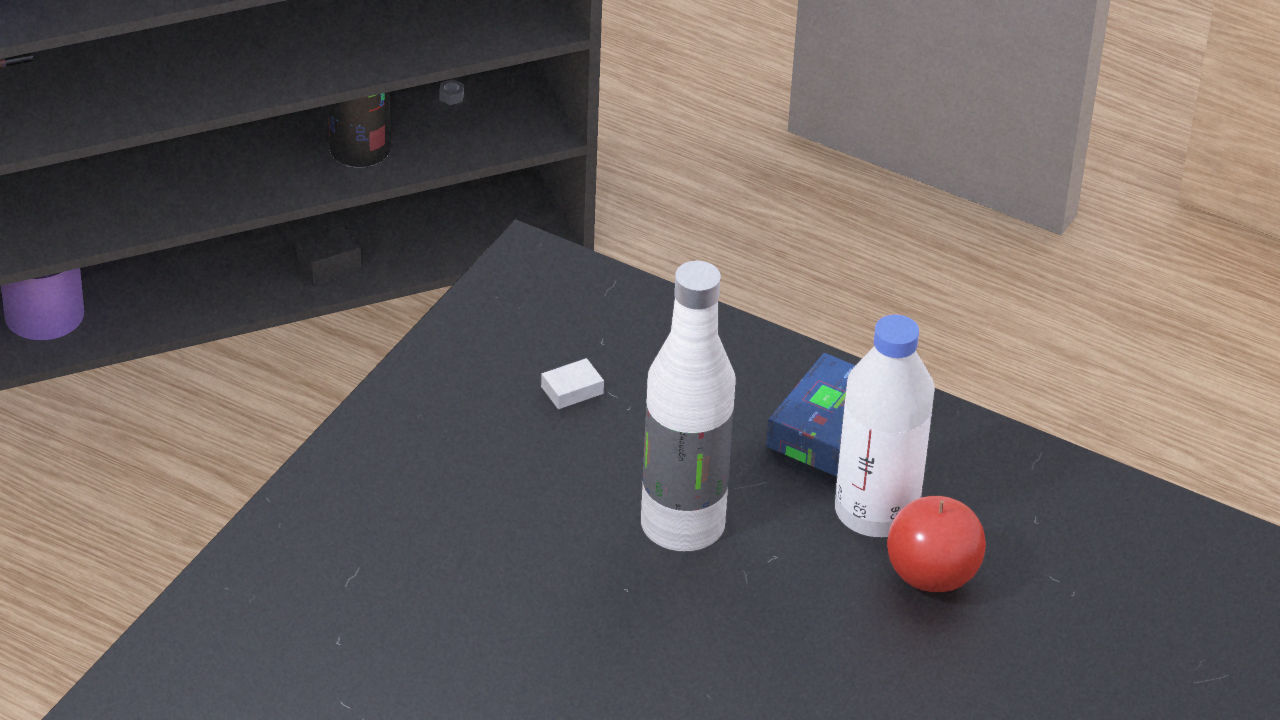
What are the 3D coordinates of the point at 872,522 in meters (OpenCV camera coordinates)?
(0.164, 0.114, 2.475)

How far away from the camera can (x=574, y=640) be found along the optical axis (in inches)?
94.51

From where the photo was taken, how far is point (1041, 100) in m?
3.882

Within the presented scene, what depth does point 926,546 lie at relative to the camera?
240.5 cm

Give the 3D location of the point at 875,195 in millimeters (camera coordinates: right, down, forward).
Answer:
(270, -189, 4031)

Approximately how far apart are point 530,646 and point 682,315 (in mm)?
253

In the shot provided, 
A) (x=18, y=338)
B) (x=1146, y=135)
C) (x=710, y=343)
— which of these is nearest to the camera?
(x=710, y=343)

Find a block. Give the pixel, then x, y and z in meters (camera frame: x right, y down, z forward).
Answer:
[572,383], at (-0.049, 0.017, 2.569)

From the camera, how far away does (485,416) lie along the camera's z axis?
256.1 cm

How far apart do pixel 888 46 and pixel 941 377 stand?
400 mm

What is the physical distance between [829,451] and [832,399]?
0.157ft

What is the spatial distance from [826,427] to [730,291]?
4.535ft

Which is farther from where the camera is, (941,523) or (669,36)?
(669,36)

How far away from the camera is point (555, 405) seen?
101.22 inches

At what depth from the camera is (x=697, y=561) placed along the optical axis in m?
2.460

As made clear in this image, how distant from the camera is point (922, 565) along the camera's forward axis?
240.8cm

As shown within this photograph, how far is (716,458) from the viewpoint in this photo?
2.415 m

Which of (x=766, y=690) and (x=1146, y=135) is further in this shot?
(x=1146, y=135)
